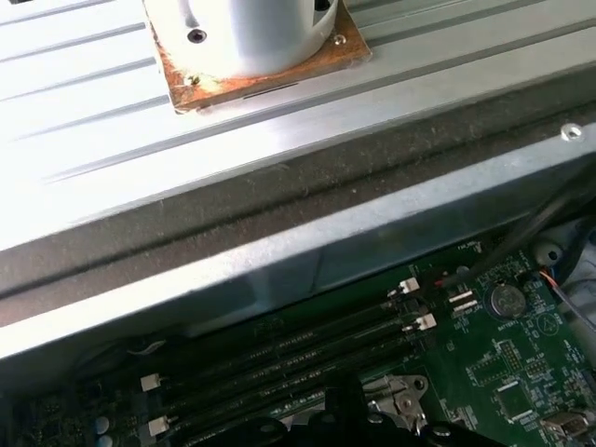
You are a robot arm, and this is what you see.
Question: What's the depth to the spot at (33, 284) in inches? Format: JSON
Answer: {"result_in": 2.5}

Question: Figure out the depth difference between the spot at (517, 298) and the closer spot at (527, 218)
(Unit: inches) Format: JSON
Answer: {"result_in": 2.4}

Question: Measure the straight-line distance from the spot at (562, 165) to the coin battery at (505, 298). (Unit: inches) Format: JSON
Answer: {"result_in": 6.0}

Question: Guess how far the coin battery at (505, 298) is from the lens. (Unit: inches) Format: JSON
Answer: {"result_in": 8.2}

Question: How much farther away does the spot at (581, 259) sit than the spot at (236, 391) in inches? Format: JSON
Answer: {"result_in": 1.5}

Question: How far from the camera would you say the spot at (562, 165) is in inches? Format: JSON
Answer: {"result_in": 3.1}

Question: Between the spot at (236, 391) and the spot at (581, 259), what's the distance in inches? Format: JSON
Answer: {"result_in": 8.9}

